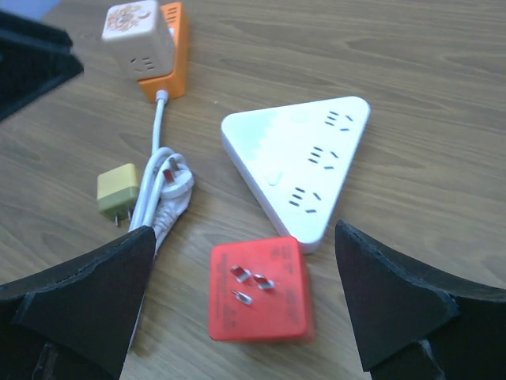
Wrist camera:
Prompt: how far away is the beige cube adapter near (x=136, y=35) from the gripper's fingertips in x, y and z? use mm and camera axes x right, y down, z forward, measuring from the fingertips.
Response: (-113, -175, 159)

